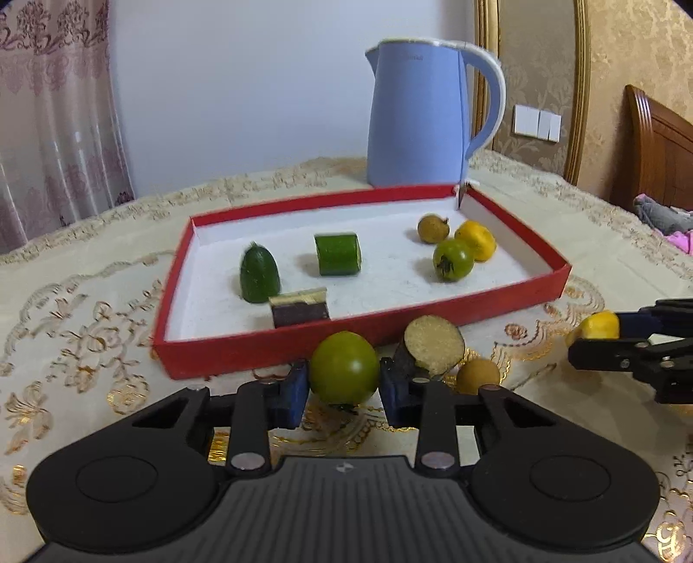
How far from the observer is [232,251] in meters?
0.30

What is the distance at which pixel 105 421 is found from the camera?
14.9 centimetres

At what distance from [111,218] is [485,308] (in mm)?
528

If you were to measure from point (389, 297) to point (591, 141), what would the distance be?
110.3cm

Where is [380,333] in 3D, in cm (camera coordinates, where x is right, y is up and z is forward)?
(2.2, -2.7, 19.4)

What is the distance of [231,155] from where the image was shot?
101.6 centimetres

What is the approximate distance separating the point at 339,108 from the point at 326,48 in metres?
0.21

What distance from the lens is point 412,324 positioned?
0.18m

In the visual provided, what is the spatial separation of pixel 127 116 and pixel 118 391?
1.20 meters

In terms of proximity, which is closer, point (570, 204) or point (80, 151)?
point (570, 204)

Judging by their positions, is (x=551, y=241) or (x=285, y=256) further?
(x=551, y=241)

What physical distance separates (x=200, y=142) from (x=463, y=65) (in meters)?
0.94

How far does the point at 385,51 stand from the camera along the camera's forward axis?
353mm

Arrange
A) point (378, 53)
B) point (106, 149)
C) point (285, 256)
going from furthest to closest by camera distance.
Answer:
point (106, 149)
point (378, 53)
point (285, 256)

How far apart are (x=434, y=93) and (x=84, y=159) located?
112.4 cm

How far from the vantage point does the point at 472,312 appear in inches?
8.20

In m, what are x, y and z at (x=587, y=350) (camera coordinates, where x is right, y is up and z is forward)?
(0.140, -0.036, 0.145)

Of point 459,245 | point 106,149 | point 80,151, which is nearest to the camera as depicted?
point 459,245

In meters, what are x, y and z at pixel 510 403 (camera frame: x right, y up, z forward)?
(0.049, -0.034, 0.082)

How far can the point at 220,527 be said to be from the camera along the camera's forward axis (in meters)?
0.04

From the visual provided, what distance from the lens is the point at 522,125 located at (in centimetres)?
77.6

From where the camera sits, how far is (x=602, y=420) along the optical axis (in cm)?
14.4

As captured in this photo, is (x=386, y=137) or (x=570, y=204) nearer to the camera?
(x=386, y=137)
